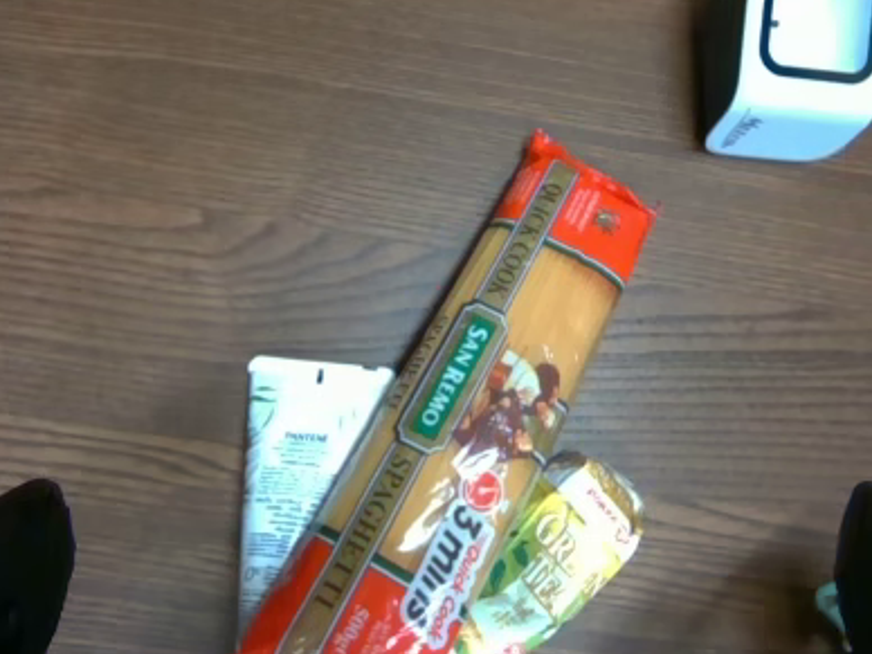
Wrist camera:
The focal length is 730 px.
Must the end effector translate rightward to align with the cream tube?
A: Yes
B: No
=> B
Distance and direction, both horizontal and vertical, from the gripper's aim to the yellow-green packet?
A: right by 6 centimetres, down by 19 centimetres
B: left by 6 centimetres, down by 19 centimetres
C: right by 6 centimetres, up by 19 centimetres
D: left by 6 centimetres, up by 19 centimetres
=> A
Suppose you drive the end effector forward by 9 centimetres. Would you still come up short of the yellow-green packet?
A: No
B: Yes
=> B
